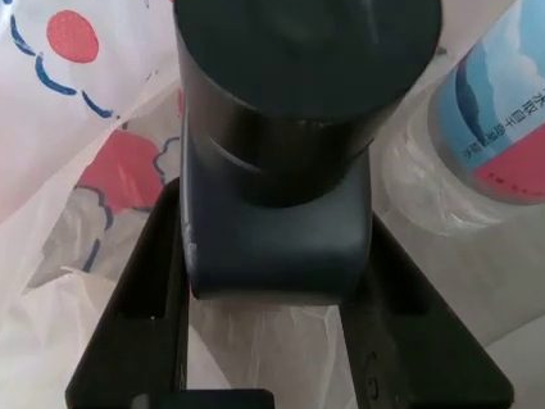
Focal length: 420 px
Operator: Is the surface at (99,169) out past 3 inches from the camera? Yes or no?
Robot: yes
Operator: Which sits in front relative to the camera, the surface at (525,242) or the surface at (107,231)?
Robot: surface at (107,231)
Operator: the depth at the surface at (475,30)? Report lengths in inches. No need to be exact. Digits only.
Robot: 9
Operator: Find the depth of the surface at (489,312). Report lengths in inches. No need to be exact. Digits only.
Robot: 7
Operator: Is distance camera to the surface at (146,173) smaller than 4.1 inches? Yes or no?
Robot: no
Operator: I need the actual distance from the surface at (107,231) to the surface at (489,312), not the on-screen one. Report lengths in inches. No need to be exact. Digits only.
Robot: 6
